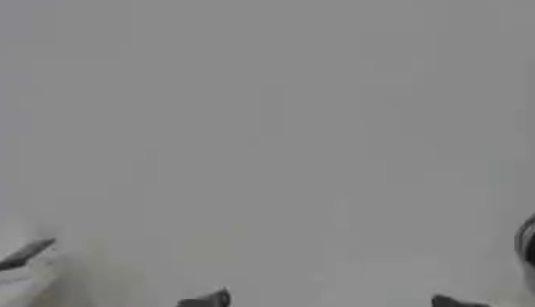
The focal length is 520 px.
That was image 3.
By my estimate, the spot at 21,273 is sixty centimetres from the camera.
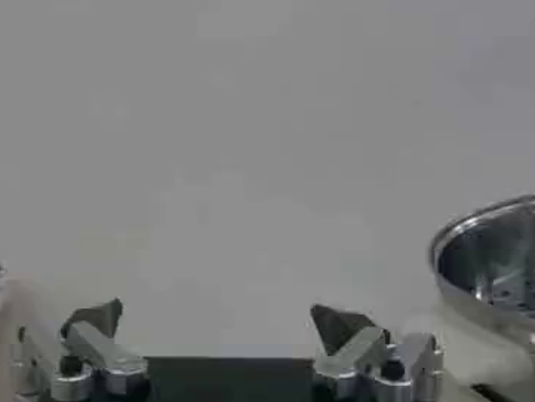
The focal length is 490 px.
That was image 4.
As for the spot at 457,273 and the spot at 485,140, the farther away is the spot at 485,140.
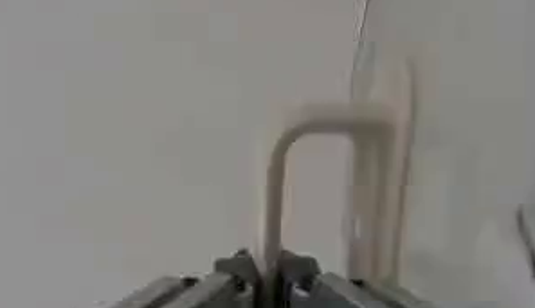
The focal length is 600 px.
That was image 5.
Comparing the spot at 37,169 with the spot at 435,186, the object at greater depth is the spot at 37,169.
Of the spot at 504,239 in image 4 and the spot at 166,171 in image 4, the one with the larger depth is the spot at 166,171 in image 4.
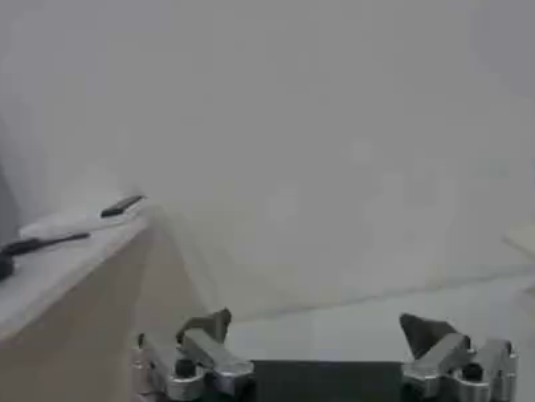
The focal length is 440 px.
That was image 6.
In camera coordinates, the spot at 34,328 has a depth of seventy-nine centimetres.
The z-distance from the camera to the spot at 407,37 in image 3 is sixty centimetres.
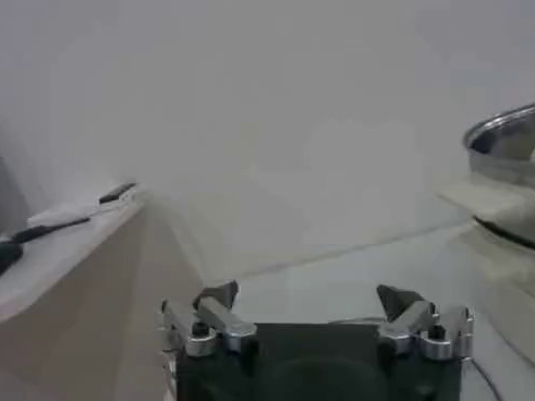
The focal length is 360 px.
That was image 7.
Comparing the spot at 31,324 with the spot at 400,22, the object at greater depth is the spot at 31,324.
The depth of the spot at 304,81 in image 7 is fifty-nine centimetres.
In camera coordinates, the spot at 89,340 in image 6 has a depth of seventy-nine centimetres.
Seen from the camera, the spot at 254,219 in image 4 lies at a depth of sixty-six centimetres.
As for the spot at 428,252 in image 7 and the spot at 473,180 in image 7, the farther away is the spot at 428,252 in image 7.
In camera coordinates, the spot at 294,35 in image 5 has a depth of sixty centimetres.
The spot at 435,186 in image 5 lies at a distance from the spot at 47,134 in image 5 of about forty-eight centimetres.
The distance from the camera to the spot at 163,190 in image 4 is sixty-four centimetres.
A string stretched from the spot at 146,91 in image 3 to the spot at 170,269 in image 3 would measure twenty-two centimetres.
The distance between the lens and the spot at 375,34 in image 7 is fifty-six centimetres.
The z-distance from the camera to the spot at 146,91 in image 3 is sixty-four centimetres.
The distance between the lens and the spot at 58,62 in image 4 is fifty-nine centimetres.
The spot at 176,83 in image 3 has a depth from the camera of sixty-three centimetres.
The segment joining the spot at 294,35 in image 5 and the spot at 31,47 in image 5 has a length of thirty-three centimetres.
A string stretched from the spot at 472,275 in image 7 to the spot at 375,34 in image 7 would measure forty centimetres.
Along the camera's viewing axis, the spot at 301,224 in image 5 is seventy-six centimetres out.
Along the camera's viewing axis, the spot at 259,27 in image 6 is sixty-one centimetres out.
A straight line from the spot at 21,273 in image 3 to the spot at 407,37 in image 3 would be fifty-one centimetres long.
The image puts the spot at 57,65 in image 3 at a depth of sixty-five centimetres.
